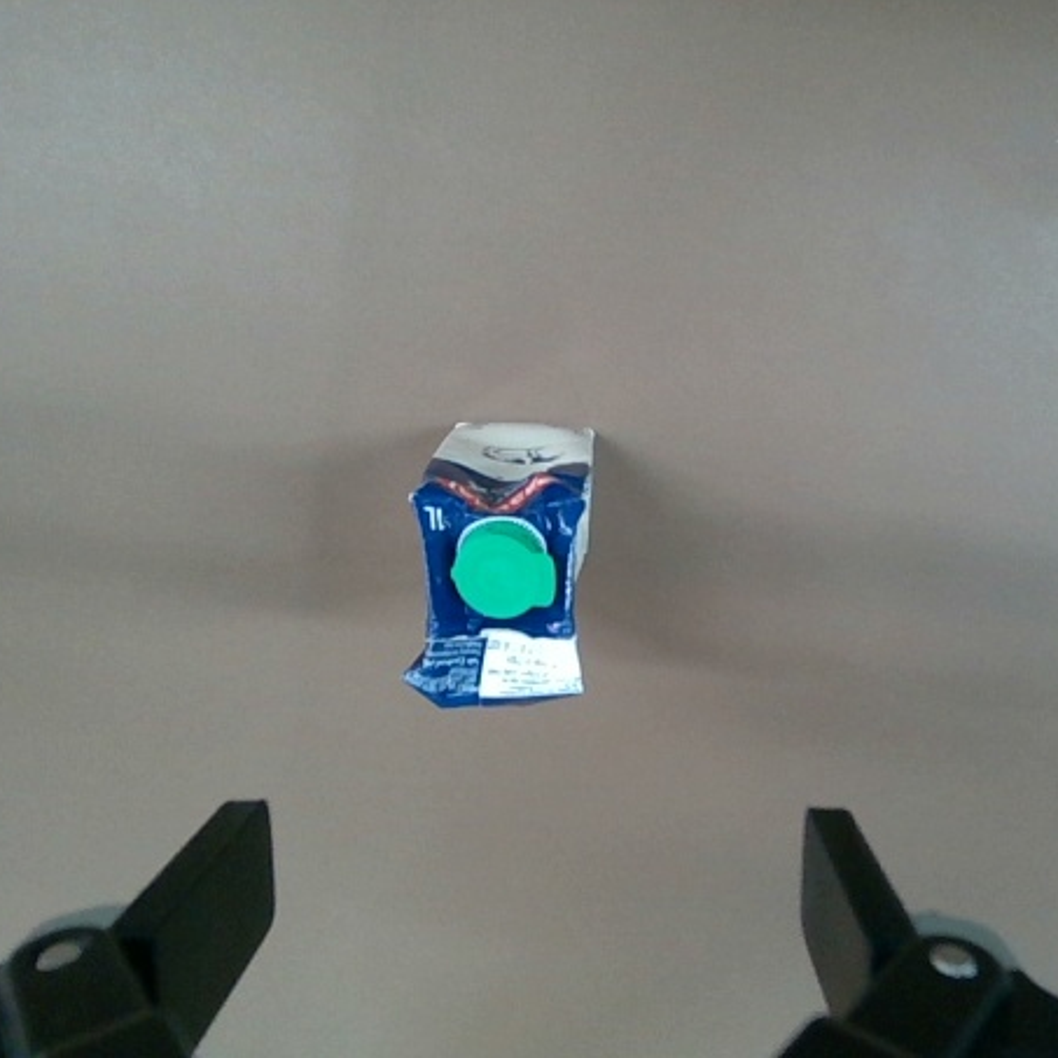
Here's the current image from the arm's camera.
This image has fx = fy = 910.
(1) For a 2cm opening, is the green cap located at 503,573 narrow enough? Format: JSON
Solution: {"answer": false}
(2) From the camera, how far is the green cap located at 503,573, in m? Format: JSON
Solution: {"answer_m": 0.315}
